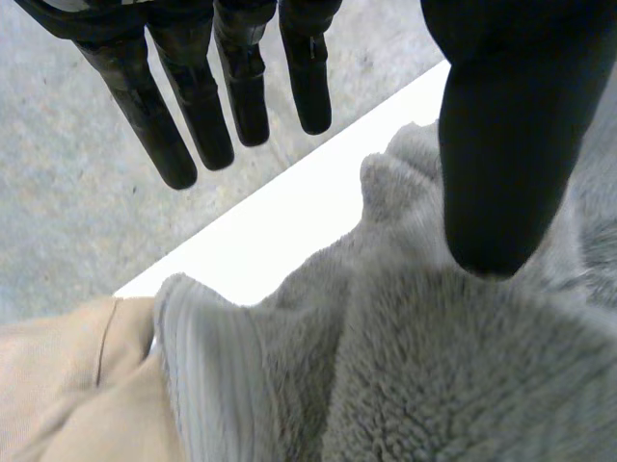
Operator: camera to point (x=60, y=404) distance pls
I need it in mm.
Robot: The camera is 152 mm from point (x=60, y=404).
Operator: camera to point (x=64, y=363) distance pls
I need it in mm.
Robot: The camera is 186 mm from point (x=64, y=363).
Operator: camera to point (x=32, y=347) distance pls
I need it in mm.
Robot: The camera is 206 mm from point (x=32, y=347).
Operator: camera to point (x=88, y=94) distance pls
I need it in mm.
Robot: The camera is 474 mm from point (x=88, y=94).
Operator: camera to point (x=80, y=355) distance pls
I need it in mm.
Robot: The camera is 189 mm from point (x=80, y=355).
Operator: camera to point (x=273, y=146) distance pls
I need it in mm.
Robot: The camera is 591 mm from point (x=273, y=146).
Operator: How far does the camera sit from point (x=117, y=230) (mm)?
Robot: 516 mm, roughly.
